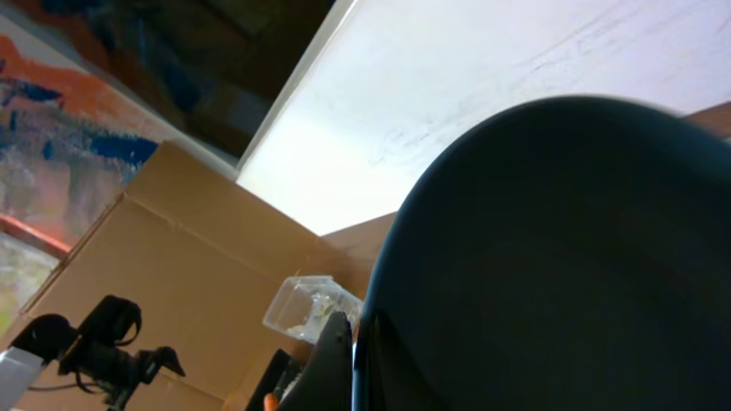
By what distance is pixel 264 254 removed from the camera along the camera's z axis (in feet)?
4.161

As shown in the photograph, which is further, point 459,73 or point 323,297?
point 323,297

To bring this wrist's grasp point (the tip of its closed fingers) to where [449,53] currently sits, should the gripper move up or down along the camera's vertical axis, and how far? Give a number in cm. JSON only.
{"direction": "up", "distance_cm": 22.6}

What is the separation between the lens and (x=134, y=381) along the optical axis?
0.657 meters

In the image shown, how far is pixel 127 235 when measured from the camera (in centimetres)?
109.5

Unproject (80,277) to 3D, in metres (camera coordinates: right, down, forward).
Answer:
(-0.785, 0.207, 1.024)

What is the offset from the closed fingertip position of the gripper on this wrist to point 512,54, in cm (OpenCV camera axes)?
(17.7, -21.1, 33.8)

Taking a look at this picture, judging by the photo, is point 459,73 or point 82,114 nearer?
point 459,73

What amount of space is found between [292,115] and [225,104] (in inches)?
13.85

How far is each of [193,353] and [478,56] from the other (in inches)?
44.13

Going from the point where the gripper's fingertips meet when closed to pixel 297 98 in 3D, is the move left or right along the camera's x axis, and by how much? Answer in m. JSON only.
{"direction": "left", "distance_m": 0.121}

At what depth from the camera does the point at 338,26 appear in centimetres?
51.1

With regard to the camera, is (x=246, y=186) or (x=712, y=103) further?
(x=246, y=186)

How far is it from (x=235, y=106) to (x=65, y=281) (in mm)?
672

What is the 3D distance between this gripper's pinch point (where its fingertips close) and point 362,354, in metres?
0.022

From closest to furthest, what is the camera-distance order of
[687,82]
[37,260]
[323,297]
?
[687,82] → [323,297] → [37,260]

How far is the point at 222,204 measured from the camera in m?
1.238

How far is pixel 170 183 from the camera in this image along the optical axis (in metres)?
1.180

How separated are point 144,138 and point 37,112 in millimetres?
276

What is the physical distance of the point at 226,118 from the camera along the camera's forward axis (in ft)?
3.537

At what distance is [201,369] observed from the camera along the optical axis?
111.3 centimetres

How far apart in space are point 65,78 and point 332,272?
99.9 cm

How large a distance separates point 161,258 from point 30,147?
46.9 centimetres

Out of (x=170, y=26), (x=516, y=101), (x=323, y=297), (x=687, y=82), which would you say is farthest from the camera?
(x=170, y=26)

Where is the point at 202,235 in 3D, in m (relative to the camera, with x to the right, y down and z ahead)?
(-0.512, 0.103, 1.190)

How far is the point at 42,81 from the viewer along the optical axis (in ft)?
3.552

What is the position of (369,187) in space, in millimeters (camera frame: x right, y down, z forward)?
(17, -37, 864)
